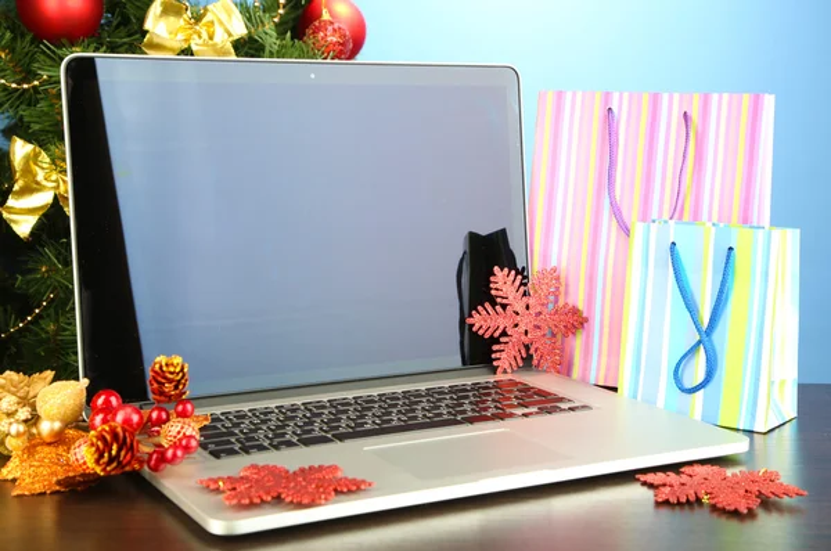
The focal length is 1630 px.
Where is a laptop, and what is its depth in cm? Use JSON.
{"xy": [327, 281], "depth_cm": 120.3}
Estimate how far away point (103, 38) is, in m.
1.341
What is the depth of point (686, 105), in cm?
124.9
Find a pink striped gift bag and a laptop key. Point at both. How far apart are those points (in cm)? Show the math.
Pink striped gift bag: at (636, 186), depth ≈ 126.3 cm
Laptop key: at (395, 429), depth ≈ 106.2 cm
Difference across the image ≈ 25.1 cm
Depth difference = 126.3 - 106.2 = 20.1 cm
Straight-line distance = √(difference across the image² + depth difference²) = √(25.1² + 20.1²) = 32.2 cm
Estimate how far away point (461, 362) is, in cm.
123.8
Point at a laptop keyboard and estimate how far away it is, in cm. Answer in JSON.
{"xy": [377, 416], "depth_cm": 109.3}
